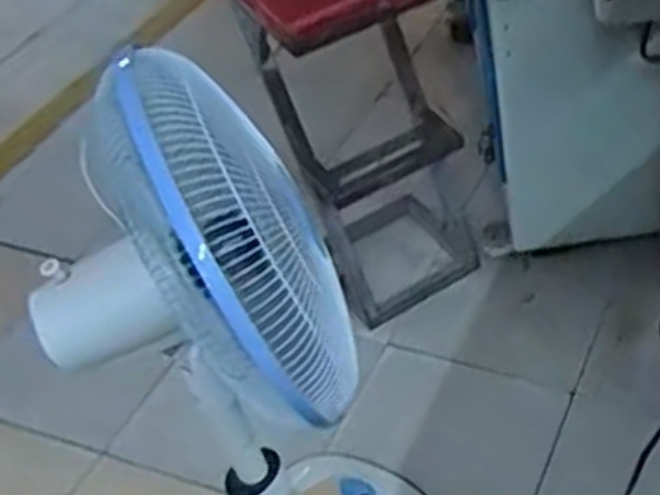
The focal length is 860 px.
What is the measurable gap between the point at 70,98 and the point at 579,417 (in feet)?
5.837

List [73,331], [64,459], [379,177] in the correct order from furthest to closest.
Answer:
[64,459], [379,177], [73,331]

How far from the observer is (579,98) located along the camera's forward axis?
151.3cm

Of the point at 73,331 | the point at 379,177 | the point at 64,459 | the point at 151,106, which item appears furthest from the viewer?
the point at 64,459

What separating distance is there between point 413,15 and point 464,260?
93.4cm

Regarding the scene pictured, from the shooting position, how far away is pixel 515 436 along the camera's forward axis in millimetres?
1573

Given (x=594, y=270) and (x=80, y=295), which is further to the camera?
(x=594, y=270)

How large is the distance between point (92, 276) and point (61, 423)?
1.098 meters

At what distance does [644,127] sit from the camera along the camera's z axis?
1.510 metres

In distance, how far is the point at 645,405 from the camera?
1.524 meters

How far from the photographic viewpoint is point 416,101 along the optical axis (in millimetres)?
1776

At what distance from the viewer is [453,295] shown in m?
1.891

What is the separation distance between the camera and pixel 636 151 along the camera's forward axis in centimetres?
155.7

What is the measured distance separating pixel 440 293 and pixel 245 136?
3.346 feet

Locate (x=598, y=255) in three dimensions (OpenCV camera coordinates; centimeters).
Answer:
(58.2, 1.7, 180.1)

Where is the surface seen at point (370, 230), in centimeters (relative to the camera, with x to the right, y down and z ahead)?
(10.3, -4.0, 205.1)

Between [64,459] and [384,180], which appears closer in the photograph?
[384,180]

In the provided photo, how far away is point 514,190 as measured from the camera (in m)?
1.725

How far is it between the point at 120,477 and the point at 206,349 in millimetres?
776

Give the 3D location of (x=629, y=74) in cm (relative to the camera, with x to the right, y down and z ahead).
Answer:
(51.5, -30.1, 143.4)

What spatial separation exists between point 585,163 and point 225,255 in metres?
0.906

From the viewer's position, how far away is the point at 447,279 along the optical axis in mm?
1901
